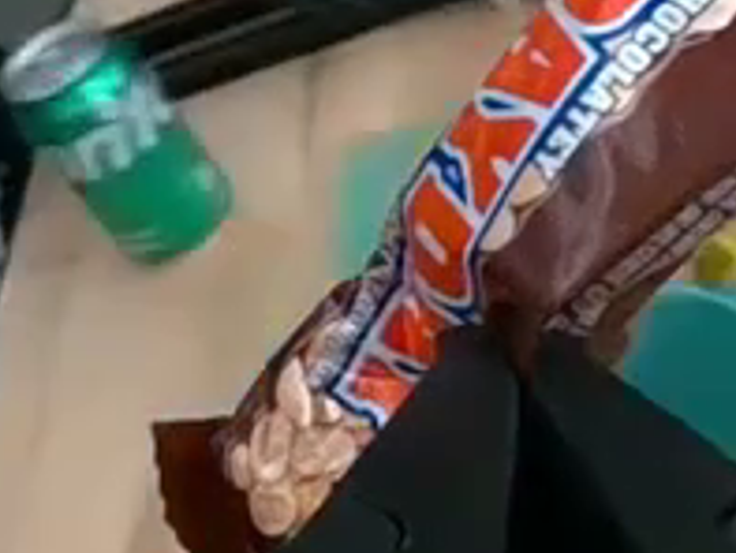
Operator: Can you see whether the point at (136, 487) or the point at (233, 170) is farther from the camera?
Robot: the point at (233, 170)
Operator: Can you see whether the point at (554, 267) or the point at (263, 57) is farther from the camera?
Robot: the point at (263, 57)
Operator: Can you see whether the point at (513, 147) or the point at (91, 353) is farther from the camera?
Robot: the point at (91, 353)
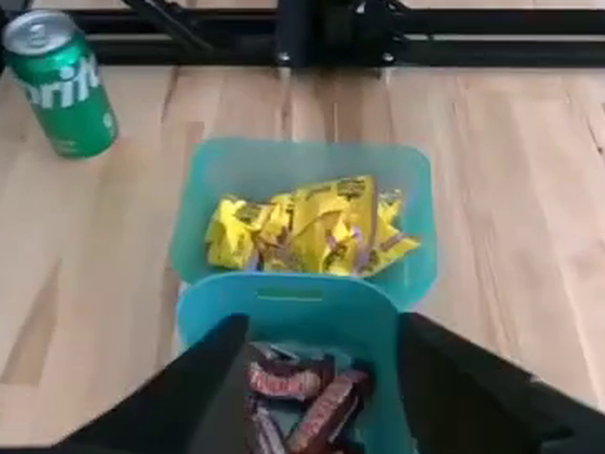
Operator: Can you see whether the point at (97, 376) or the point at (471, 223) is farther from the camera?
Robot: the point at (471, 223)
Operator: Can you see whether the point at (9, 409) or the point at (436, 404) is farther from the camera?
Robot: the point at (9, 409)
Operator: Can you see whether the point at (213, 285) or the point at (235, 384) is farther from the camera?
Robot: the point at (213, 285)
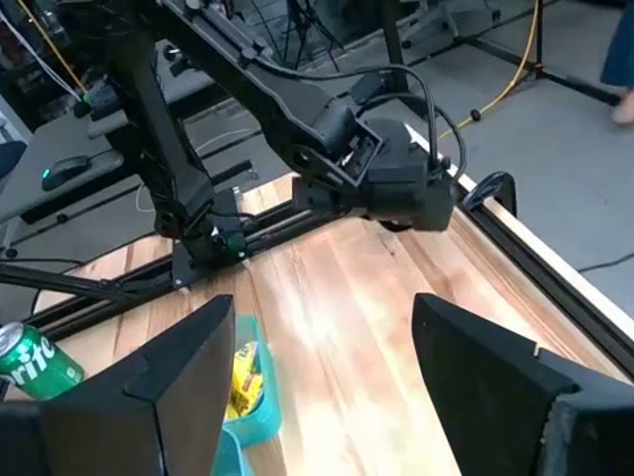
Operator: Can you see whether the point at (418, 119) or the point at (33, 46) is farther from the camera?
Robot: the point at (33, 46)
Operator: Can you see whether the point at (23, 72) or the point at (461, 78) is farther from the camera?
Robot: the point at (23, 72)
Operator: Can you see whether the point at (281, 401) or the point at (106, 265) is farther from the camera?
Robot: the point at (106, 265)
